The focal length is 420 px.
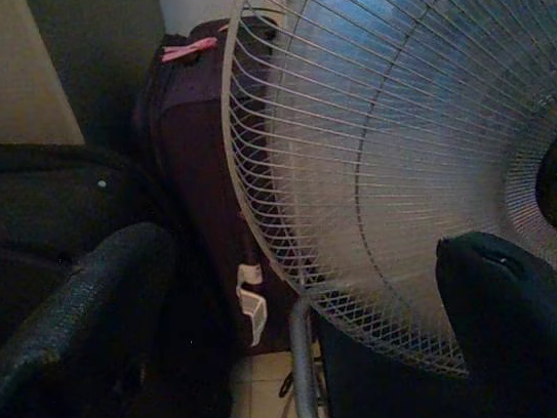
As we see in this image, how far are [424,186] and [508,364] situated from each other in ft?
0.646

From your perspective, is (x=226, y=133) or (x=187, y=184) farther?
(x=187, y=184)

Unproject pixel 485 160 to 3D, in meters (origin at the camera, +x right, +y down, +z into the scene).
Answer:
(0.119, -0.028, 0.242)

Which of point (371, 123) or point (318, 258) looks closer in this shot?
point (371, 123)

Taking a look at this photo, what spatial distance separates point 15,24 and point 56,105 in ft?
0.330

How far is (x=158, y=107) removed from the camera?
1.763 ft

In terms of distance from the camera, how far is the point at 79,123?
55.7 centimetres

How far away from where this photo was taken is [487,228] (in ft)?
0.841

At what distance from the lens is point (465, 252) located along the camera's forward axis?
8.9 cm

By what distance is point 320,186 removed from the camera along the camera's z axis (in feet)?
0.918

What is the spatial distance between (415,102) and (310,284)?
0.172 m

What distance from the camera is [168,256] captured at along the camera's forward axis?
3.79 inches

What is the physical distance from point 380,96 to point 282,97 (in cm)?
5.7

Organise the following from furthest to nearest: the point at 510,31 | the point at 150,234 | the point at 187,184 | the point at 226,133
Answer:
the point at 187,184 → the point at 226,133 → the point at 510,31 → the point at 150,234

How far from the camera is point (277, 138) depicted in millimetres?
269

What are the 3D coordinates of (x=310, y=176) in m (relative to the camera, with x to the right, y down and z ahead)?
(0.021, -0.021, 0.278)

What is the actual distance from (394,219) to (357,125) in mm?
70

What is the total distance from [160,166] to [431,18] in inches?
16.88

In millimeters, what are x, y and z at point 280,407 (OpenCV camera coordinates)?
(4, 397, 828)

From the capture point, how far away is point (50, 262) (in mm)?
368

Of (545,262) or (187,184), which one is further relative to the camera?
(187,184)

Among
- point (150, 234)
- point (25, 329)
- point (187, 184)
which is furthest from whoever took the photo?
point (187, 184)

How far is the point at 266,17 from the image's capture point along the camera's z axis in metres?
0.226
